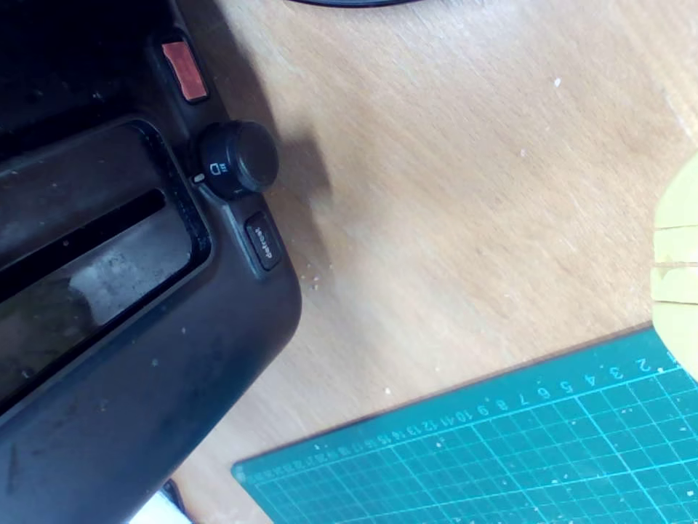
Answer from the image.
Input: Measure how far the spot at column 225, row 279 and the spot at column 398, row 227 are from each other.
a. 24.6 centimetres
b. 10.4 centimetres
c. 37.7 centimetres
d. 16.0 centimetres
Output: b.
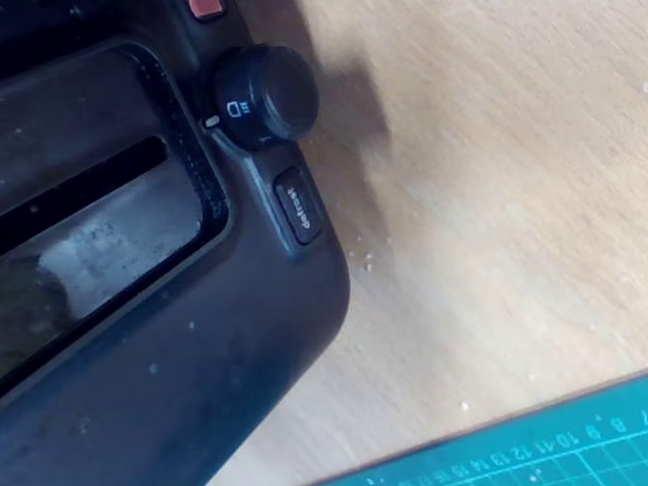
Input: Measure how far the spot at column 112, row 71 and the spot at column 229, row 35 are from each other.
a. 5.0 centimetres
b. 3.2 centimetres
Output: a.
